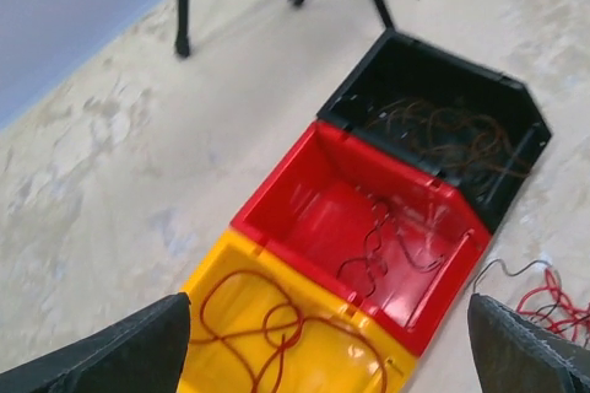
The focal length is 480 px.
1. In the wrist camera image, does the black bin located at [461, 122] need to be moved right or left to be at the red tray located at [339, 202]?
left
2. Left or right: which way does the black bin located at [461, 122] travel to reach the yellow bin located at [292, 371] in this shot?
left
3. Toward the red tray located at [339, 202] in the image: is the black bin located at [461, 122] moved up or down?
down
4. With the gripper fingers opening to 80 mm, is the red tray located at [339, 202] too wide to fit between them?
yes
5. To land on the black bin located at [461, 122], should the yellow bin located at [292, 371] move up or down on screen?
up
